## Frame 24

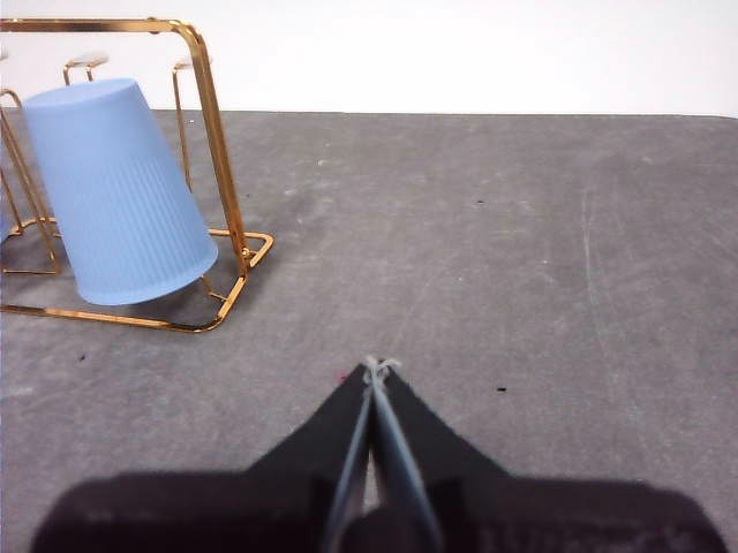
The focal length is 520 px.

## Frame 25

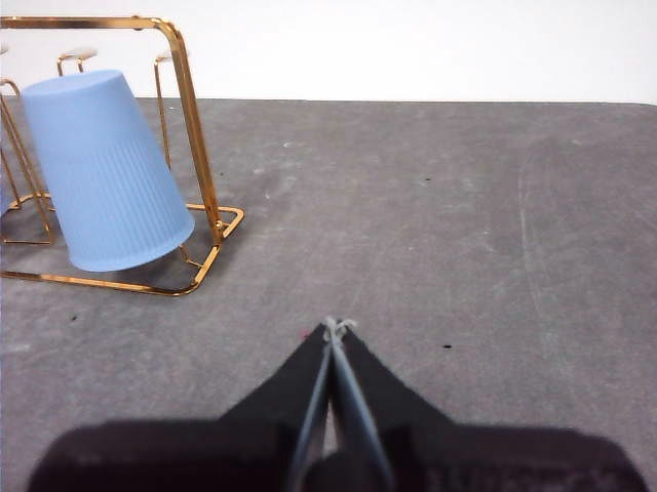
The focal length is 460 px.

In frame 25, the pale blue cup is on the left.
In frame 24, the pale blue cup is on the left.
